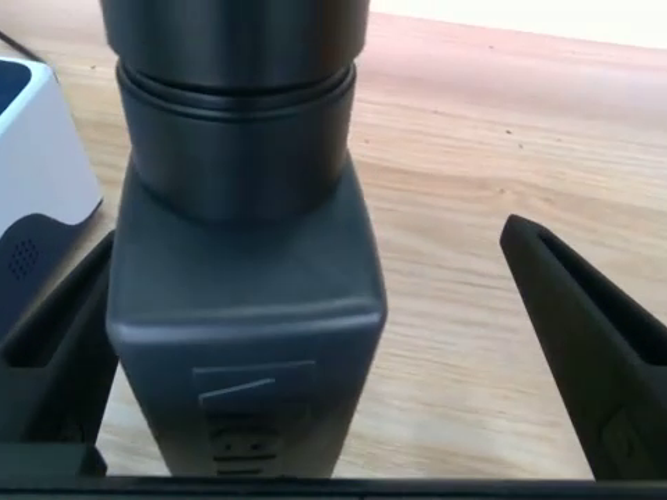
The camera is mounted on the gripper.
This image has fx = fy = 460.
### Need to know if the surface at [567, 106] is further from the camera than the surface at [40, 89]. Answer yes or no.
Yes

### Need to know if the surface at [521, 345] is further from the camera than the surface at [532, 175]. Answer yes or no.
No

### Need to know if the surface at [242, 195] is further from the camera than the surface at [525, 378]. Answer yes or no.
No

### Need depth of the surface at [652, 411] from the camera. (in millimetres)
74 mm

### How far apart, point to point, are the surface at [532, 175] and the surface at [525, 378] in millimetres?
109 mm

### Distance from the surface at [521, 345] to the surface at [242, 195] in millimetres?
130 mm

